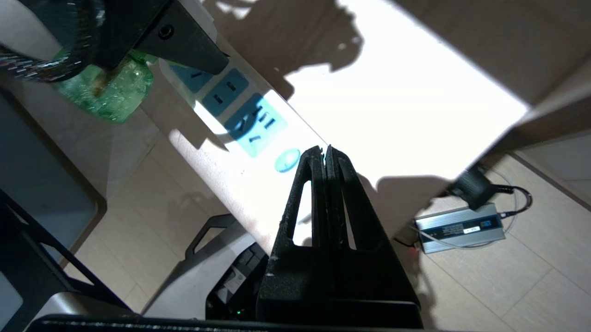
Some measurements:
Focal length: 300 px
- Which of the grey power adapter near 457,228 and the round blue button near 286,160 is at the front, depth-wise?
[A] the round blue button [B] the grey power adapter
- [A] the round blue button
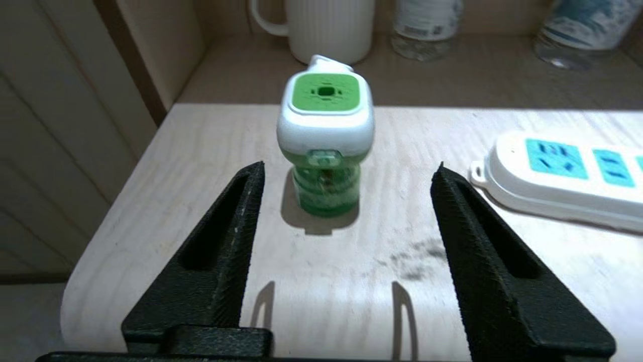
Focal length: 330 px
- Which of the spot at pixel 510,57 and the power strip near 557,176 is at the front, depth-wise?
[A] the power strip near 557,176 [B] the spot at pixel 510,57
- [A] the power strip near 557,176
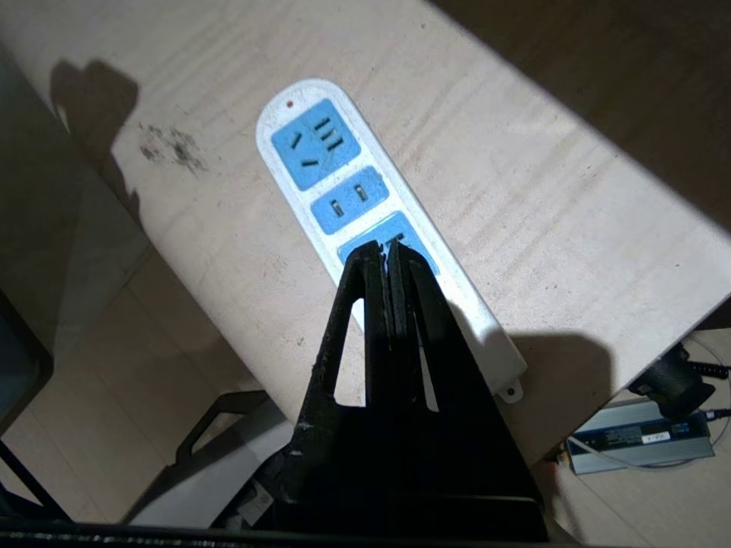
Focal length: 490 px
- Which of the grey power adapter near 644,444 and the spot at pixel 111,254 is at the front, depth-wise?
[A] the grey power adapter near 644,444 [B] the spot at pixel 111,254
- [A] the grey power adapter near 644,444
